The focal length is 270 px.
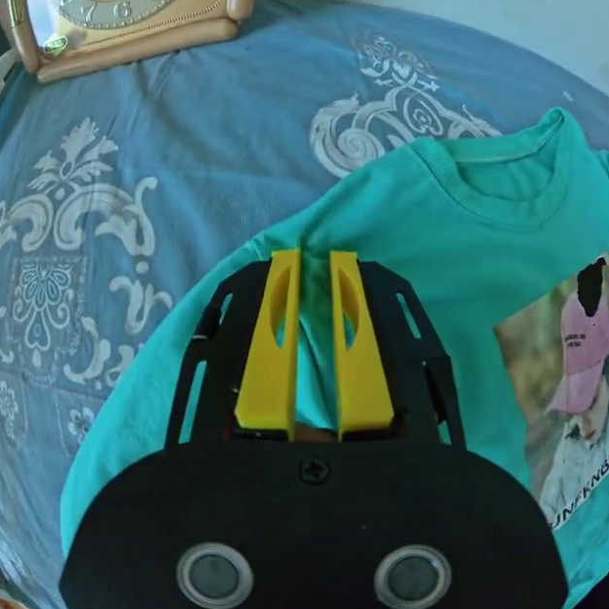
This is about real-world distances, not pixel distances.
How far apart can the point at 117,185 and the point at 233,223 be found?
0.138m

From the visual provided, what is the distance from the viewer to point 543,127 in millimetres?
244

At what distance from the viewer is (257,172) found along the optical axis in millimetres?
232

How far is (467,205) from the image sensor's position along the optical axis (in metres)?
0.228

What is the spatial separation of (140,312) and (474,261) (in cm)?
29.6

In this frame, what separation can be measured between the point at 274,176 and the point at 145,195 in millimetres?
127

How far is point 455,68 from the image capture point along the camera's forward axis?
0.907ft

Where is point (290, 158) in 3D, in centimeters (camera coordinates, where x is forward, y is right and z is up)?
(23.6, -1.4, 13.7)

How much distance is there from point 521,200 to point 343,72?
26.7 centimetres

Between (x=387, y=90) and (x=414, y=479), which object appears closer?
(x=414, y=479)

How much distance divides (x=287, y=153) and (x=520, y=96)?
42.5cm

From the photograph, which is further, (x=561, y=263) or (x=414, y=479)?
(x=561, y=263)

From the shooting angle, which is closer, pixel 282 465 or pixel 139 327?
pixel 282 465

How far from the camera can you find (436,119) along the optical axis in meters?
0.255

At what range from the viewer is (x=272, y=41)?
0.267 meters

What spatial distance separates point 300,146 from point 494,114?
0.951 ft

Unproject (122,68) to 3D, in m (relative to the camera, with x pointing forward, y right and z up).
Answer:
(0.254, -0.280, 0.332)

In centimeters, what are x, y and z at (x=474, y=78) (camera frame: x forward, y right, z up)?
(27.5, 26.3, 33.7)

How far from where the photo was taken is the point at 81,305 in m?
0.205

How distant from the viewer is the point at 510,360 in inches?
8.19

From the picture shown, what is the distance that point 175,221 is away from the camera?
221 mm
